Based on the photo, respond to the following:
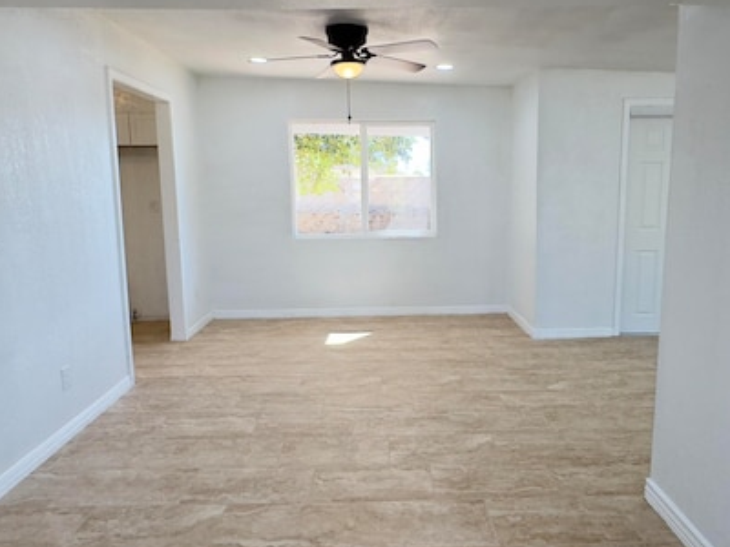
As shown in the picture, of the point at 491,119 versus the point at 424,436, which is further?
the point at 491,119

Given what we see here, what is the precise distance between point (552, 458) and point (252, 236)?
12.5 ft

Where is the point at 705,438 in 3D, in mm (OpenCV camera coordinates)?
(1249, 604, 1837)

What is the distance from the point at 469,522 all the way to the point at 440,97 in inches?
166

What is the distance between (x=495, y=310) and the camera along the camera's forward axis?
5589 millimetres

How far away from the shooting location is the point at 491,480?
7.97 feet

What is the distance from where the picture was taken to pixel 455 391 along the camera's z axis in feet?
11.5

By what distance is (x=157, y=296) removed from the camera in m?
5.75

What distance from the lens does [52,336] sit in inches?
113

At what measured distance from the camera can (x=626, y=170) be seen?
4503 mm

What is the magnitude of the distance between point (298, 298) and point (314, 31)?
2.91 metres

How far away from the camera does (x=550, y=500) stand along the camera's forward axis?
2.26 m

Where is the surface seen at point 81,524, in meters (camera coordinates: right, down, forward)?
(-1.16, 1.03, 2.25)

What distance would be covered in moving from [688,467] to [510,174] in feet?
12.6

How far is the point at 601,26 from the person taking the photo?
3102 mm

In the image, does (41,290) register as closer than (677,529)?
No

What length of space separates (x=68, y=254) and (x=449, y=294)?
3669 millimetres

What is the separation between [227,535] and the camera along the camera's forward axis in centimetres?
214

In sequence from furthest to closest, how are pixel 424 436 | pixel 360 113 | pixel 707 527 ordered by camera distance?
pixel 360 113 → pixel 424 436 → pixel 707 527

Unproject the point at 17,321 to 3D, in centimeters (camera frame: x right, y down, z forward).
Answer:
(-165, 23, 261)

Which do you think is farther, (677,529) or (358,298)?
(358,298)

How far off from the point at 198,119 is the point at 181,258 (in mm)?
1465

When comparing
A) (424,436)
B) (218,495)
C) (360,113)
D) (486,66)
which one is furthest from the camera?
(360,113)
